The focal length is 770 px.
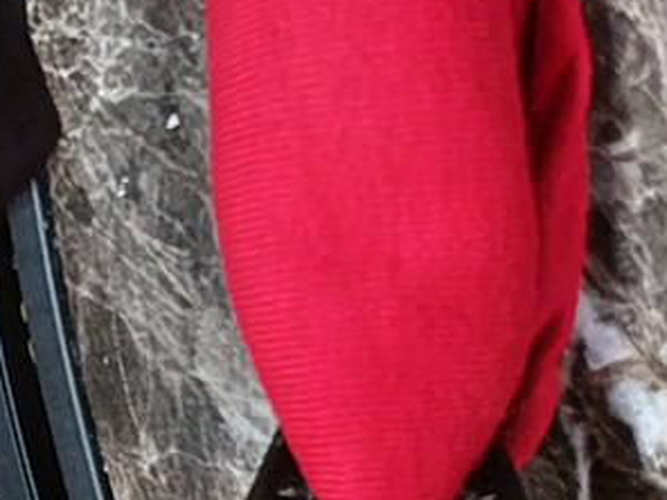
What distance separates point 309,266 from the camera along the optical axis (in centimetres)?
6.6

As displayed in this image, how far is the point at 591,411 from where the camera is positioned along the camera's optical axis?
0.090 meters

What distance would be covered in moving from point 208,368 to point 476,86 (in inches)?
2.54

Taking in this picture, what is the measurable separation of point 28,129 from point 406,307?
1.66 inches

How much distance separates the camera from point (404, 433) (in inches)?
2.51

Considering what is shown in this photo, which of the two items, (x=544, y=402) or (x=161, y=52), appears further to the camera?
(x=161, y=52)

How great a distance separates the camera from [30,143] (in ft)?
0.243

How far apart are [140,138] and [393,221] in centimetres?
6.1

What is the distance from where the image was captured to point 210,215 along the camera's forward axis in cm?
10.9

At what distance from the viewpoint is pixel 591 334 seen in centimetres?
8.9

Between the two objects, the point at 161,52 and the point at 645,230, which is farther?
the point at 161,52

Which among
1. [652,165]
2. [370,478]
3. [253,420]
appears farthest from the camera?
[253,420]

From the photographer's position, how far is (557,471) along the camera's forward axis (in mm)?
92

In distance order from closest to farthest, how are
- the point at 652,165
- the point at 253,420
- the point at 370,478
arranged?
the point at 370,478 → the point at 652,165 → the point at 253,420

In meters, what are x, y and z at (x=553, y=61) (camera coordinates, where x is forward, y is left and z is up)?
(0.081, -0.024, 0.021)

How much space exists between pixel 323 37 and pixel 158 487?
82mm

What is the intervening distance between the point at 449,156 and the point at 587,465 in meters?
0.049

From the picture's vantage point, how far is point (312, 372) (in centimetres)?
6.5

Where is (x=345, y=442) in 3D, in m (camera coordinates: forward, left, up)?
(0.064, -0.001, -0.016)

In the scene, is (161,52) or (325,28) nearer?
(325,28)

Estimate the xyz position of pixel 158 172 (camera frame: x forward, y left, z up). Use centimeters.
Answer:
(11.2, 2.6, 1.1)

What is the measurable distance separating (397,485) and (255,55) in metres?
0.040

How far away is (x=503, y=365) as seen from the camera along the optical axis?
0.221 ft
